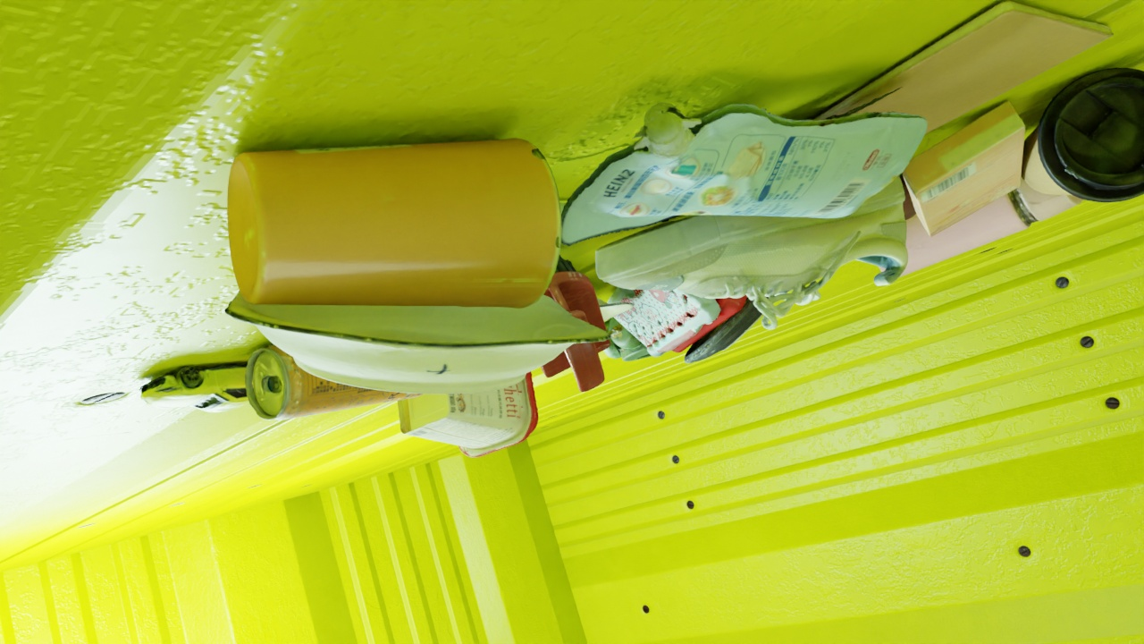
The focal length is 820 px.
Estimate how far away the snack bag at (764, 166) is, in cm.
44.3
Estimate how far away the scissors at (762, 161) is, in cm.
49.2
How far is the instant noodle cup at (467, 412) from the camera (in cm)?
87.7
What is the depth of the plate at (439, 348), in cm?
39.7
